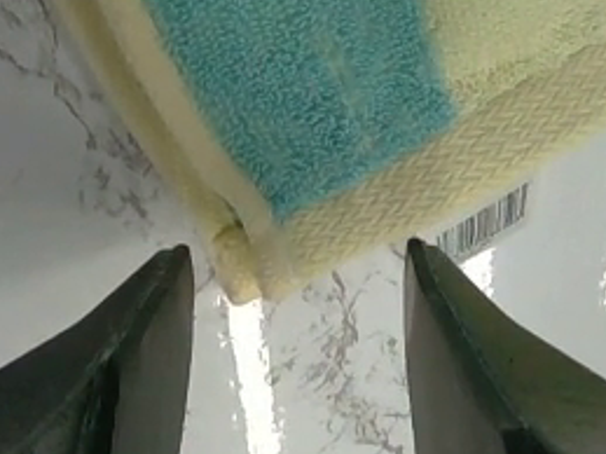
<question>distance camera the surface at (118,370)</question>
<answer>~9.5 cm</answer>
